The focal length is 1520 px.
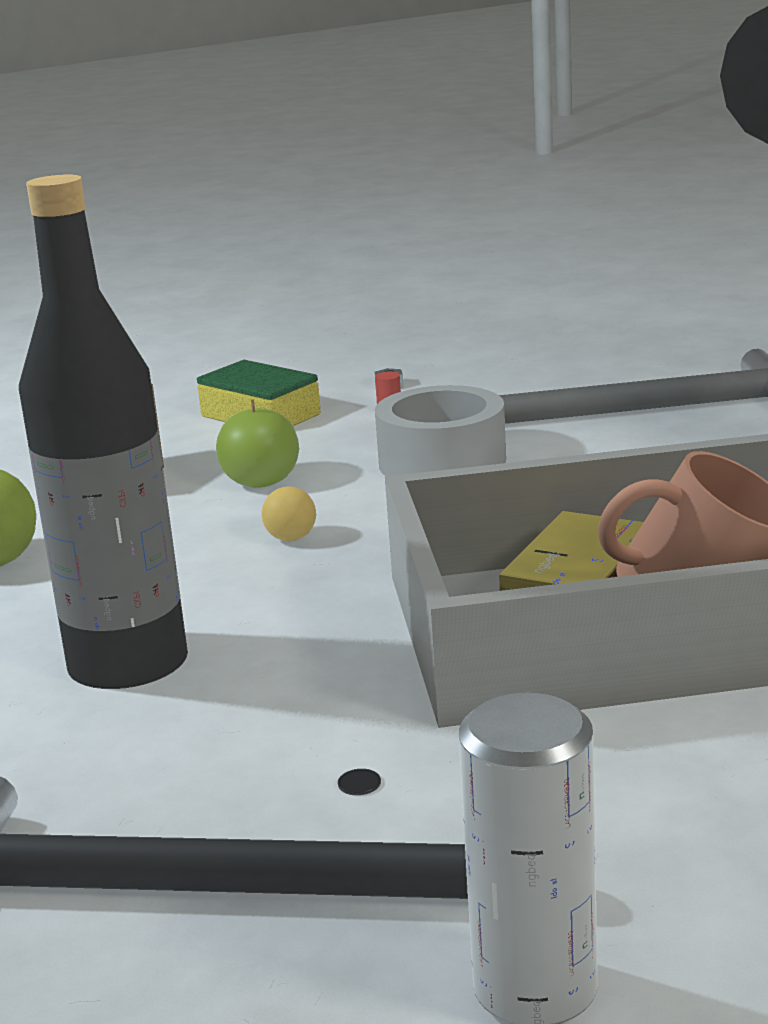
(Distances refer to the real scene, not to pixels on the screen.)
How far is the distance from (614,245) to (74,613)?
112.9 centimetres

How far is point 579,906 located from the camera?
0.61 metres

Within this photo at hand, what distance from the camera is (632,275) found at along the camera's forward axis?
1.72 metres

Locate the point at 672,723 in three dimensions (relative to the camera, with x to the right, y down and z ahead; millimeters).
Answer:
(160, 117, 841)

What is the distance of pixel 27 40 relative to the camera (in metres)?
4.11

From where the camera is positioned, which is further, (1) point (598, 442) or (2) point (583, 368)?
(2) point (583, 368)

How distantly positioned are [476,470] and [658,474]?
12.4cm

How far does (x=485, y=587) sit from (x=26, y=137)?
2288mm

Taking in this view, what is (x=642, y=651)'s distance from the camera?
85.2 centimetres

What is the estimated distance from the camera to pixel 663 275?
171.4 cm

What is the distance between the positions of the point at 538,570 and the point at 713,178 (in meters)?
1.42

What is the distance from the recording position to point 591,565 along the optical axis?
36.24 inches

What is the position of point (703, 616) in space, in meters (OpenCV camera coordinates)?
(0.179, 0.058, 0.848)

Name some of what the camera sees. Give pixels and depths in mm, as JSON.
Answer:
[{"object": "bottle", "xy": [97, 464], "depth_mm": 864}, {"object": "sponge", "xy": [261, 386], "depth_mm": 1323}]

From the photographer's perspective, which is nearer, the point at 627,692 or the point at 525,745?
the point at 525,745

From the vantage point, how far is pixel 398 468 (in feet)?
3.91

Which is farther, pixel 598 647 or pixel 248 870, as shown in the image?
pixel 598 647

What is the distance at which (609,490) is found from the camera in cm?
101.9
